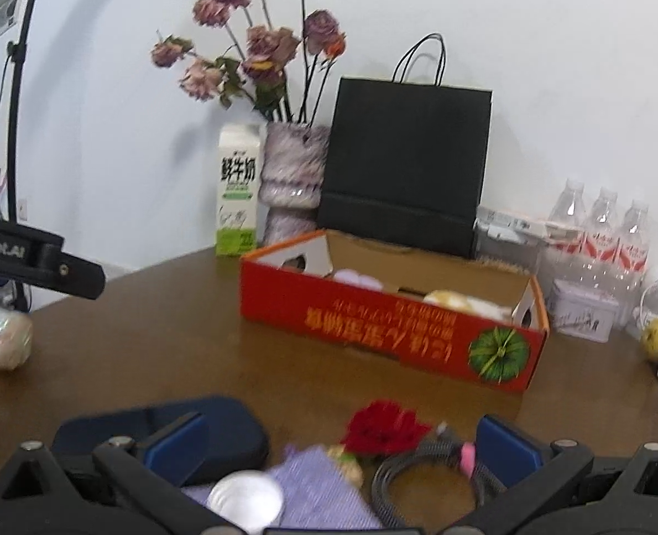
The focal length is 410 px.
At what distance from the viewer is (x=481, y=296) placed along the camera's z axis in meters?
0.567

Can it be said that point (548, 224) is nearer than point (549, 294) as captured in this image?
Yes

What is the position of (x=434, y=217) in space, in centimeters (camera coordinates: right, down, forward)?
(15.9, -7.8, 60.6)

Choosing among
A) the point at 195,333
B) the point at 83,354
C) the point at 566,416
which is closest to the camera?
the point at 566,416

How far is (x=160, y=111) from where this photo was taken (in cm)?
92.5

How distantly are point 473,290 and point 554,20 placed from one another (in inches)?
20.14

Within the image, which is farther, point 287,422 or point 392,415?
point 287,422

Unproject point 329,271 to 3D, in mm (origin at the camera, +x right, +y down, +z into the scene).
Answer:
(0, 7, 651)

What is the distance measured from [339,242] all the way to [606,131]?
19.79 inches

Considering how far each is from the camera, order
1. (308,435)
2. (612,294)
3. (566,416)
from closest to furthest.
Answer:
(308,435) → (566,416) → (612,294)

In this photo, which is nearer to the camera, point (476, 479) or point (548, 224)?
point (476, 479)

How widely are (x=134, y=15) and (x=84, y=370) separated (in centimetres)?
104.6

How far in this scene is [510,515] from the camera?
5.5 centimetres

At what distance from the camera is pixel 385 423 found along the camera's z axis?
252mm

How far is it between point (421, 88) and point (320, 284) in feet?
1.211

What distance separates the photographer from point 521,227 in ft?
1.785

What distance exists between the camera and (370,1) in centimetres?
67.3

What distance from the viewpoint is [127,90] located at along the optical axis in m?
0.960

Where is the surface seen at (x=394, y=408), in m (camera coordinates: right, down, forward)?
(0.043, 0.093, 0.260)

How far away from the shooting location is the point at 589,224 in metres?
0.585

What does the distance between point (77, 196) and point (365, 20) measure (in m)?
1.003

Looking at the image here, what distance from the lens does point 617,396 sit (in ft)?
1.176

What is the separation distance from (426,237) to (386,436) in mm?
419
